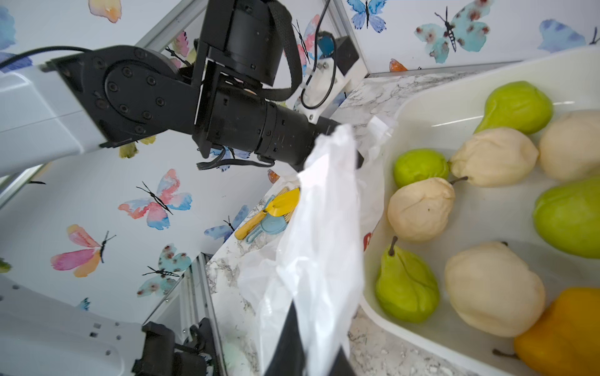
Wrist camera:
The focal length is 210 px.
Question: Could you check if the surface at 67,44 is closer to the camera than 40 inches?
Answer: Yes

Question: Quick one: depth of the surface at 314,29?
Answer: 23.2 inches

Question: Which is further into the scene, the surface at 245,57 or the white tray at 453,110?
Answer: The white tray at 453,110

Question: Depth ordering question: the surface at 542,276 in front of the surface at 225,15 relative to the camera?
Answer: No

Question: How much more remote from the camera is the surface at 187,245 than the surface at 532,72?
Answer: 12.8 inches

